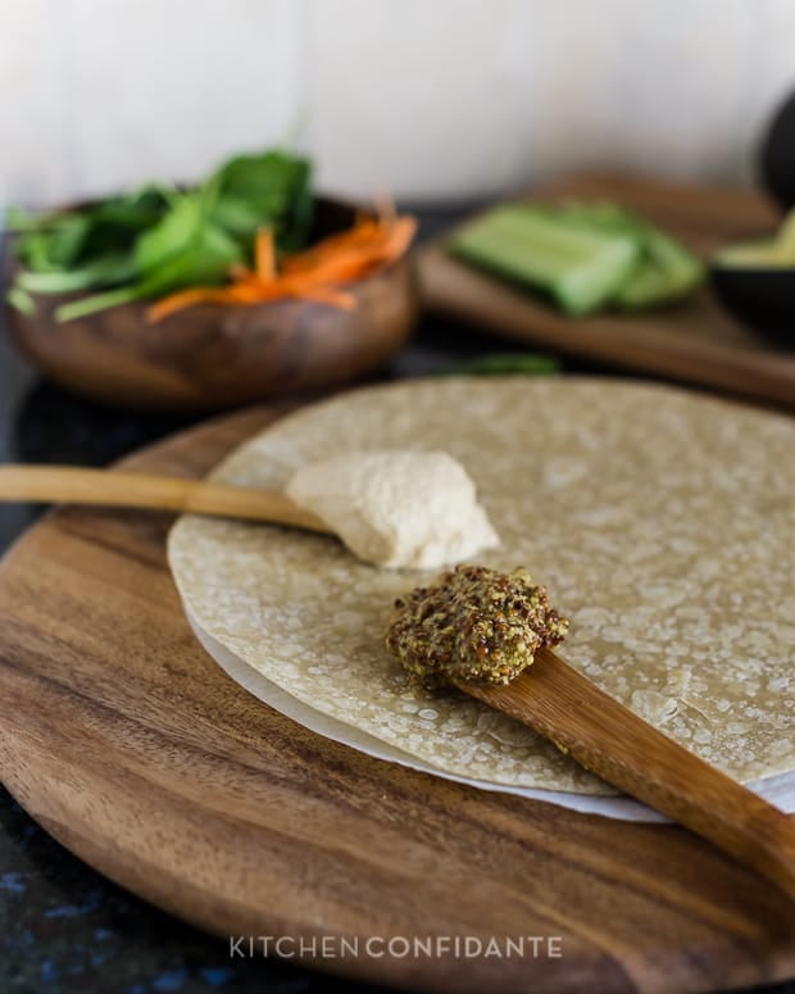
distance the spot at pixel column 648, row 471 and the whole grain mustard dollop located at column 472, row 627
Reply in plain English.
approx 0.13 meters
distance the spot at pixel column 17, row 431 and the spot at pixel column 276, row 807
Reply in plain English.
approx 0.26 meters
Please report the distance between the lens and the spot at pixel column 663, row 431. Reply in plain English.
0.63 meters.
